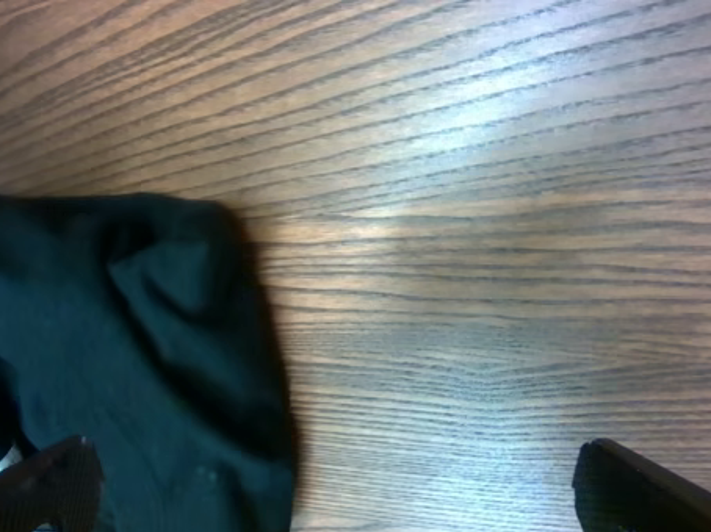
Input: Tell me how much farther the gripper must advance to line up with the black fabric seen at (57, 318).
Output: 14.7 centimetres.
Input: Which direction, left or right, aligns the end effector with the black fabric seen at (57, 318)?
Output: Left.
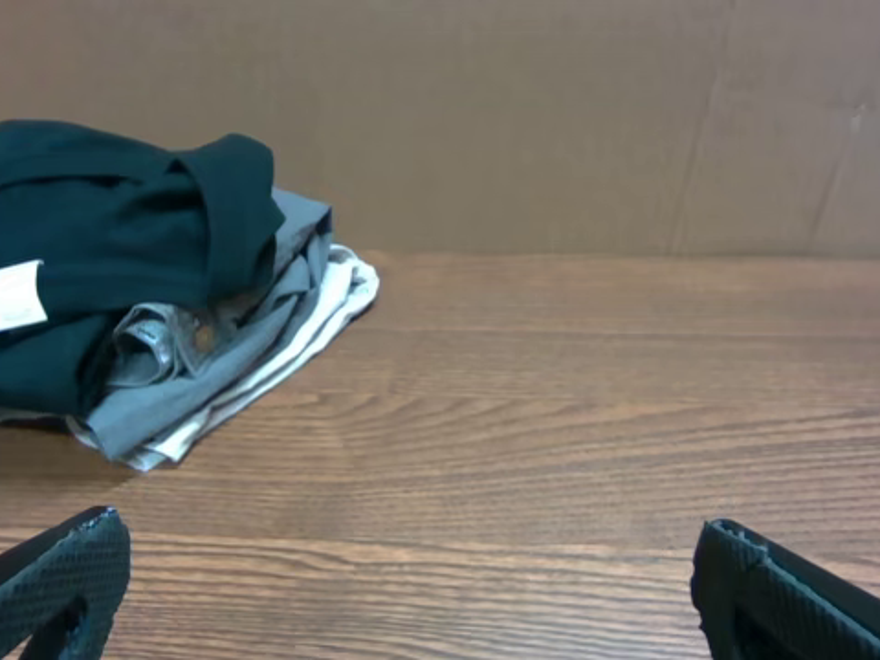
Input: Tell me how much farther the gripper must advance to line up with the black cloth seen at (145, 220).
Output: 25.6 centimetres.
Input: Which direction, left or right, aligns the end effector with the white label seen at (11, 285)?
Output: Left.
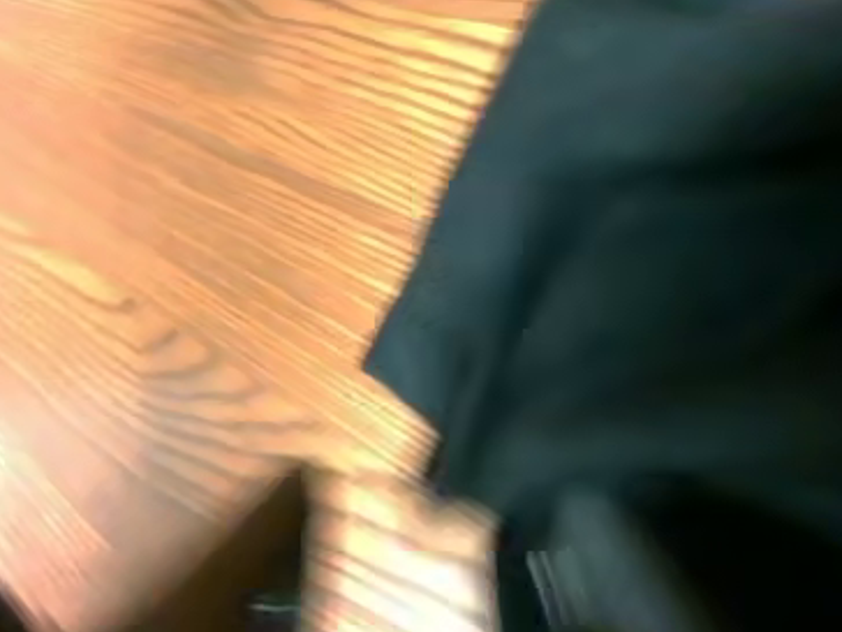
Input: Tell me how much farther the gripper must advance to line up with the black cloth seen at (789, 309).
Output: 10.2 centimetres.
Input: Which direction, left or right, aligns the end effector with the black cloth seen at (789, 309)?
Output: Right.
